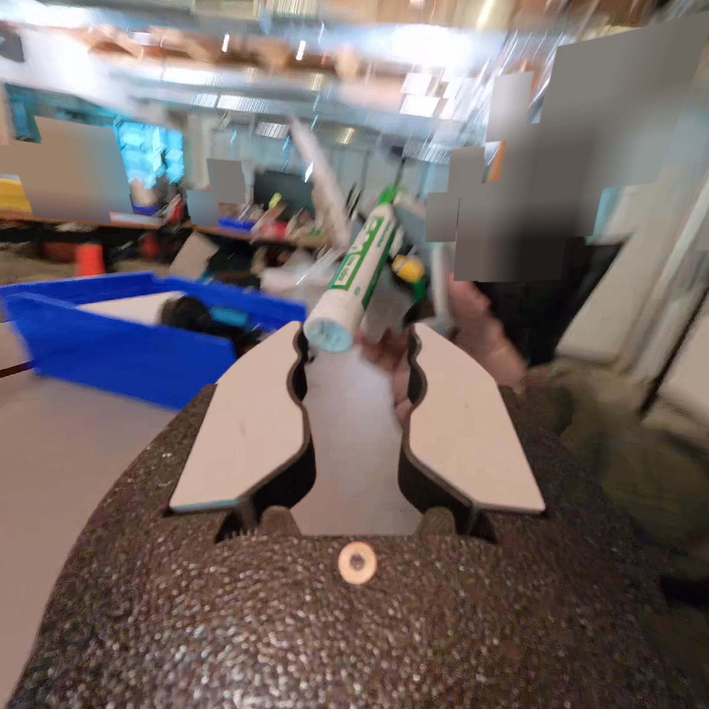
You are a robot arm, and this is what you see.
Q: Is point x=64, y=310 nearer to the point the photo was taken from than point x=557, y=447? Write 1 for yes and 0 for no.
A: 0
Q: Quick one: how much further out is point x=473, y=103 than point x=62, y=2 in millimetres? Number only.
A: 1093
Q: Which one is deeper in the image, point x=566, y=702 or point x=470, y=483?
A: point x=470, y=483
Q: If you stretched a string from point x=473, y=103 straight to point x=557, y=447, how long would it be in millimetres? Number only.
A: 5836
